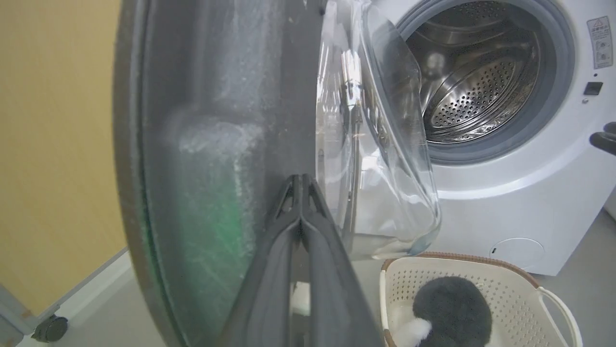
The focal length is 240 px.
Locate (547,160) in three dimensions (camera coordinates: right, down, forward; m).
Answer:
(0.479, -0.017, 0.443)

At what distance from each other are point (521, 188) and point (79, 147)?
1054mm

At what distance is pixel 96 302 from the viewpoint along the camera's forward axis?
655 millimetres

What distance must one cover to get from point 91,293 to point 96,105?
541 mm

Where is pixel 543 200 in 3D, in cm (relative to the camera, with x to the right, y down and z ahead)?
(49.4, 6.6, 46.6)

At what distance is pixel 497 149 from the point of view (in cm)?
46.6

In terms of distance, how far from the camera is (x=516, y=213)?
499mm

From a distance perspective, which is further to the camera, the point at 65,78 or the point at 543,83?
the point at 65,78

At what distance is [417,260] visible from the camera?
0.51m

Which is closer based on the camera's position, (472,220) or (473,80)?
(472,220)

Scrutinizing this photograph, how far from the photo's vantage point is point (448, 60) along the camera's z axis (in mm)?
721

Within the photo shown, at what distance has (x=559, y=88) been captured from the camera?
1.261ft

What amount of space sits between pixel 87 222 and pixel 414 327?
2.783ft

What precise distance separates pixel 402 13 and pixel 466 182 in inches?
14.87

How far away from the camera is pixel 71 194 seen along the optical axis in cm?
59.4

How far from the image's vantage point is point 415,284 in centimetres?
52.9

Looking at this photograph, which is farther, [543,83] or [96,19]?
[96,19]
